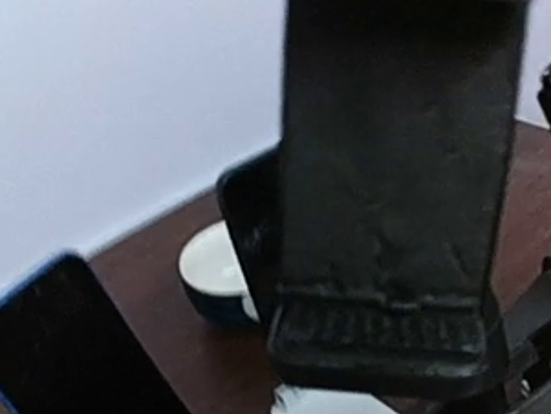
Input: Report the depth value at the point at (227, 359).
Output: Roughly 20.4 in.
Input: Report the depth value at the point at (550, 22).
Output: Roughly 31.3 in.
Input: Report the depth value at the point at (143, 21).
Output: Roughly 27.1 in.
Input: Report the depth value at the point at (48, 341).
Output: Roughly 10.2 in.
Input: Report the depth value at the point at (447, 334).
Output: Roughly 3.7 in.
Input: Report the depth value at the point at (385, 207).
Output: Roughly 3.6 in.
